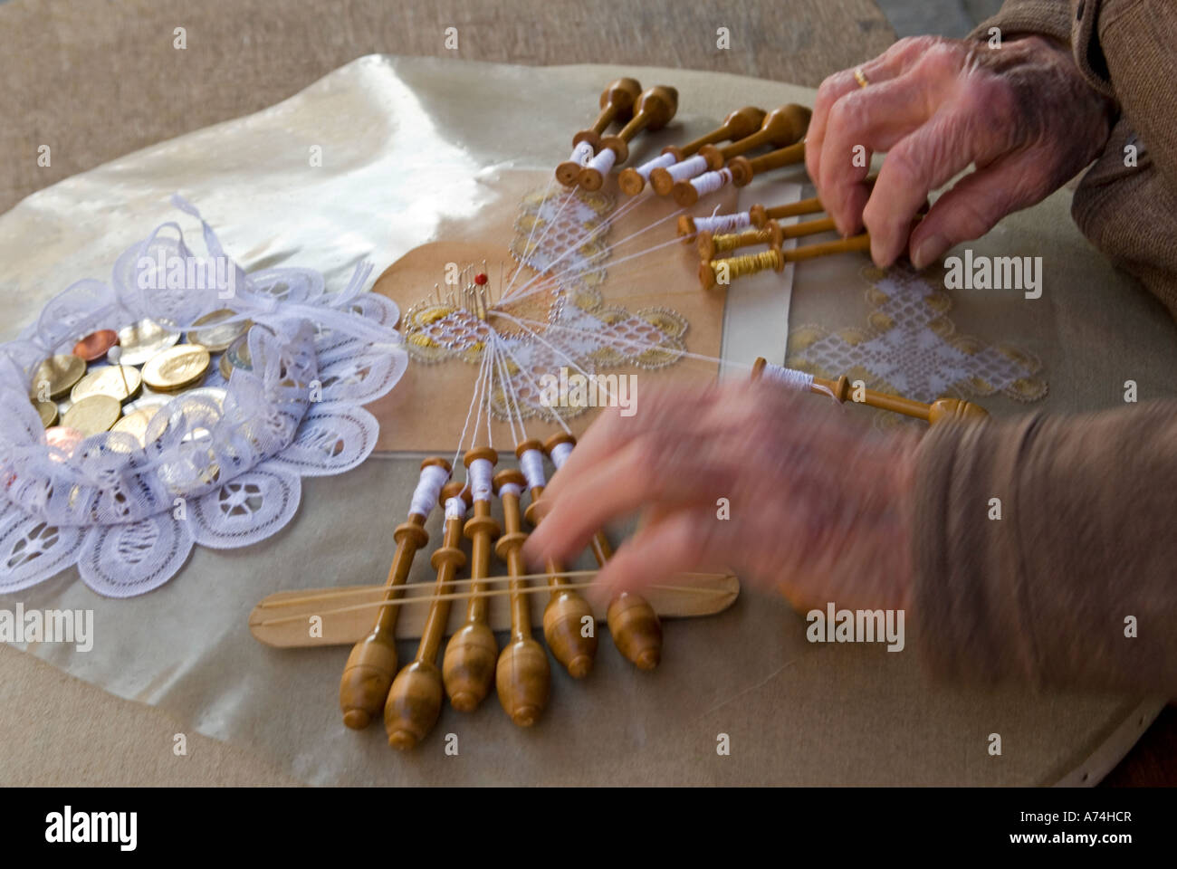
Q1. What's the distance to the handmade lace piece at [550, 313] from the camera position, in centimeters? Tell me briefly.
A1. 57.9 cm, roughly.

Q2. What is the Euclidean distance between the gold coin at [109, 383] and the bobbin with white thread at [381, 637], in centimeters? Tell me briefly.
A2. About 15.9 cm apart.

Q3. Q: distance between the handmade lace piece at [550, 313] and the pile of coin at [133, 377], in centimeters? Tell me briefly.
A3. ~15.3 cm

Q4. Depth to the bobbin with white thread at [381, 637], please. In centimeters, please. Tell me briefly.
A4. Estimated at 46.7 cm.

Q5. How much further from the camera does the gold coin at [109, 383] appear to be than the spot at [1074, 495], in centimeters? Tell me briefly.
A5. That's about 15.4 cm.

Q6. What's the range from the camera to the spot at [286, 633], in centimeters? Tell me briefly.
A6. Looks like 48.1 cm.

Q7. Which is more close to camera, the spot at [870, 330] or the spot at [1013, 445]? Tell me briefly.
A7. That's the spot at [1013, 445].

